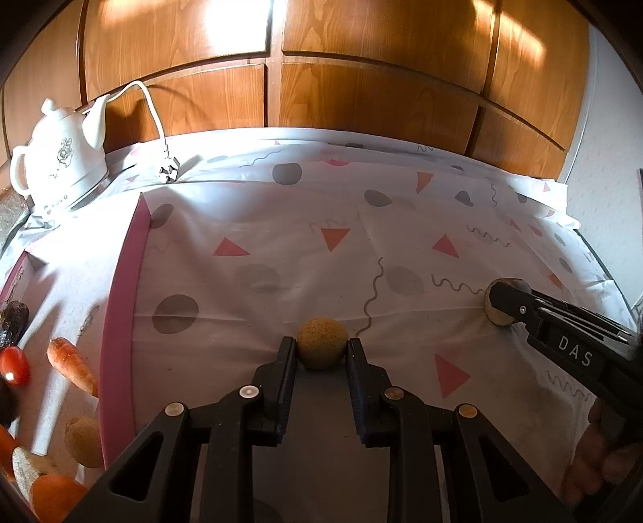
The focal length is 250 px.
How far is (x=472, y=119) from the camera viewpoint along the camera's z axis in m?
0.33

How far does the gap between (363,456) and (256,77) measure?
1.477ft

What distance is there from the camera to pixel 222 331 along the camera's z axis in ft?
0.41

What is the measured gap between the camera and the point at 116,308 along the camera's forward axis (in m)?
0.10

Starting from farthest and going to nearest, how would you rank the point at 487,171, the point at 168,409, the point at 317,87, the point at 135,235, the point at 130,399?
the point at 487,171
the point at 317,87
the point at 135,235
the point at 130,399
the point at 168,409

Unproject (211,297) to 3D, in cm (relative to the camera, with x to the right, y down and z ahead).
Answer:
(-6.5, 1.1, 14.0)

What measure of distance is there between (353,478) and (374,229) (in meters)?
0.19

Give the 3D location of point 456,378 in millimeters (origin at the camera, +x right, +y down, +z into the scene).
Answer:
(79, 57, 118)

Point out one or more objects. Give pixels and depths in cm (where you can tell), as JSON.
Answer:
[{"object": "red tomato", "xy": [15, 365]}, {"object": "patterned cloth", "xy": [281, 249], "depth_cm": 17.9}, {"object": "carrot", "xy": [72, 365]}, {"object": "pink-edged tray", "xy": [121, 297], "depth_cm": 10.6}, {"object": "white kettle", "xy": [60, 160]}, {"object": "round tan fruit", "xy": [321, 349], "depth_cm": 11.0}]

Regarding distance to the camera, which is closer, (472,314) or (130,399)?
(130,399)

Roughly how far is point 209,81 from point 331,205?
30.7cm

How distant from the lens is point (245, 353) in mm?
118

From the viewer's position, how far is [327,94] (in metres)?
0.31

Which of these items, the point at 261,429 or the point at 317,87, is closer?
the point at 261,429

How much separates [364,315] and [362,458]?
8.2 centimetres

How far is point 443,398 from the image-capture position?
110 millimetres

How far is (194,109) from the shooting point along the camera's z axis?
29.5 centimetres

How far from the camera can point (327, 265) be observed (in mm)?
173
